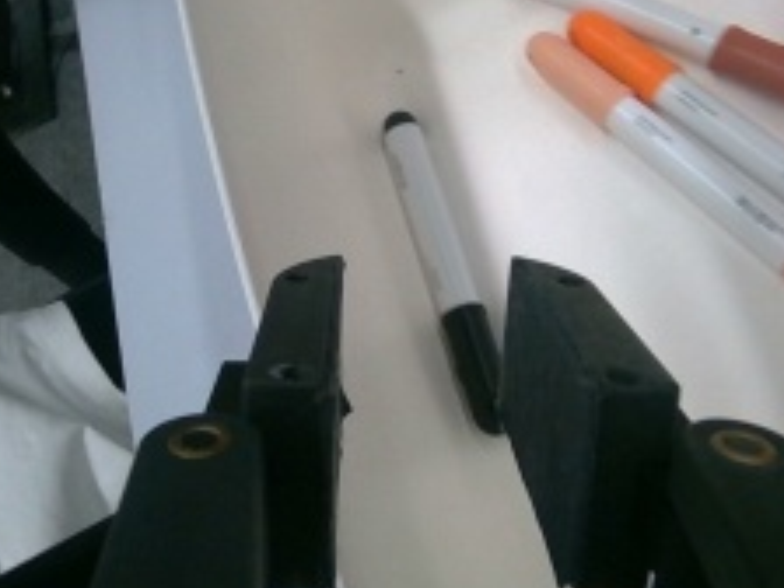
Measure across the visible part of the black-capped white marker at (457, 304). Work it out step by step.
Actual span ~ 12.5 cm
Edge pixels: (398, 112), (497, 433)
Span in the image = sqrt((497 - 398)**2 + (433 - 112)**2) = 336 px
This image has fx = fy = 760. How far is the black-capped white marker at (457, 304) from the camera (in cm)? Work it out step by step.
Distance = focal length * actual span / span in the image = 760 * 12.5 / 336 = 28.3 cm
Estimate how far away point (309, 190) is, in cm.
22.1
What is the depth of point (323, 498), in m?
0.078
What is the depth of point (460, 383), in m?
0.261
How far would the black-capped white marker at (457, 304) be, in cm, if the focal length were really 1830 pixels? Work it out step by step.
Distance = focal length * actual span / span in the image = 1830 * 12.5 / 336 = 68.1 cm
